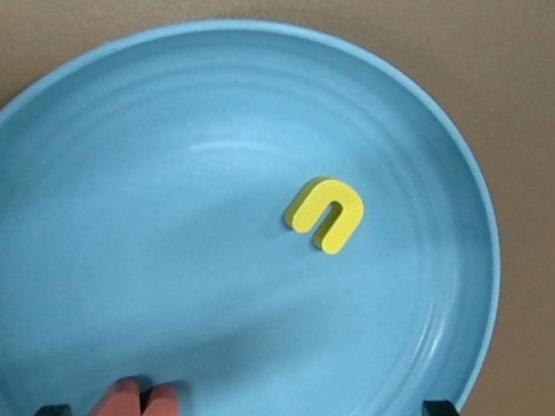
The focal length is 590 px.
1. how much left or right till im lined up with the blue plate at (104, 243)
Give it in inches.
Left: 2.0 inches.
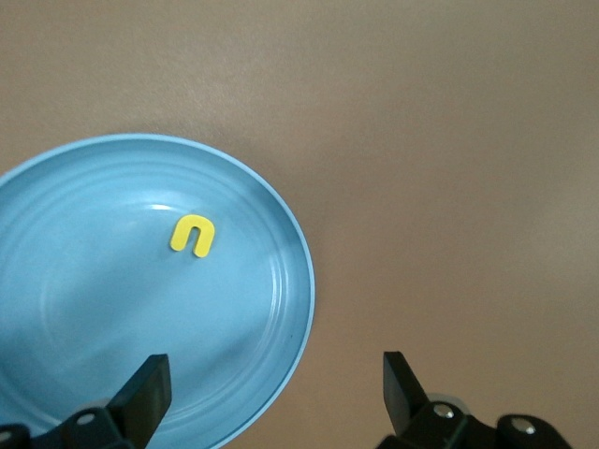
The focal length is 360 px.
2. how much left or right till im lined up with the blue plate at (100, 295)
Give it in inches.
Left: 4.1 inches.
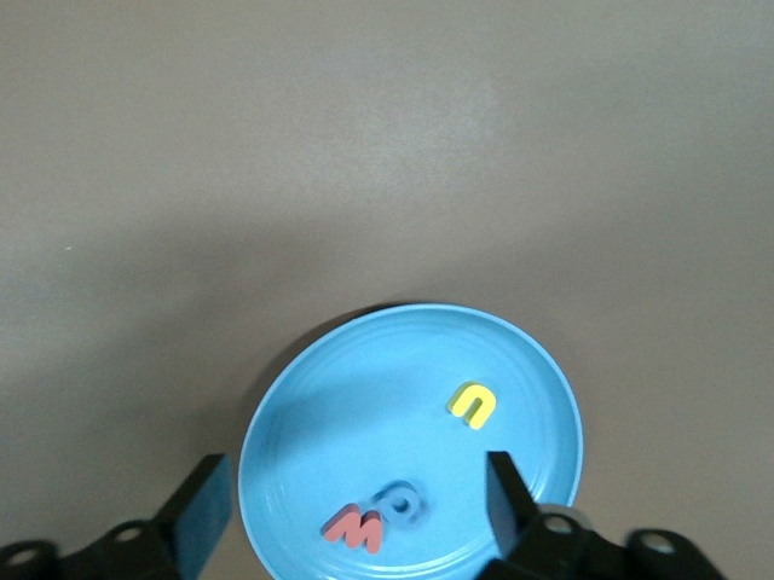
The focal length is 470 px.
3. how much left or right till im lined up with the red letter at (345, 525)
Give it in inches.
Left: 0.6 inches.
